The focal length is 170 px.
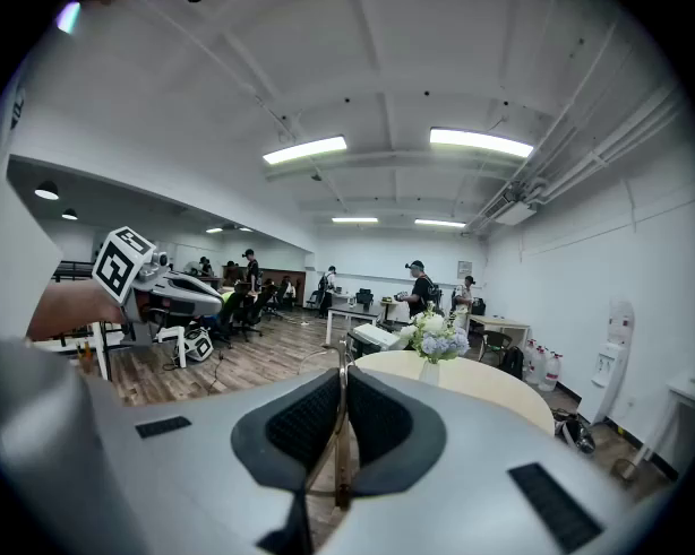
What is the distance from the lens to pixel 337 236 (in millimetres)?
5273

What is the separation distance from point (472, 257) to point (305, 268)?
16.746 ft

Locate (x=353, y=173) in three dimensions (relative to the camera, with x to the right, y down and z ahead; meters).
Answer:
(0.122, -2.034, 3.035)

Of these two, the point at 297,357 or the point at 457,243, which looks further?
the point at 457,243

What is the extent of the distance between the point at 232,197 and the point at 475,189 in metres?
4.59

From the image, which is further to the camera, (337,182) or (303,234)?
(303,234)

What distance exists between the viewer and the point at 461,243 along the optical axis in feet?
14.22

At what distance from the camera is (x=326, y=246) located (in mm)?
5362

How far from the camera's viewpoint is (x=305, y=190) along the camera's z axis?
147.88 inches

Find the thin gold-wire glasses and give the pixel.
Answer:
[341, 433]

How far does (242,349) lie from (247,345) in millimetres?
176

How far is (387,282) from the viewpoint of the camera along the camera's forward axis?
4.88 meters

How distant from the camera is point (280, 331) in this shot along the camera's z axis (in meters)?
3.05

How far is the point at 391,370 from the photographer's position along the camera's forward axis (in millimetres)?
823

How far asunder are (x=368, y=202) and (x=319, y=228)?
201.6cm

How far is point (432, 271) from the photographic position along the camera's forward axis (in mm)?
4547

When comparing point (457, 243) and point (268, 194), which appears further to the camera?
point (457, 243)

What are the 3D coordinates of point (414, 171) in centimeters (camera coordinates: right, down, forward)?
(123.1, -195.6, 272.5)
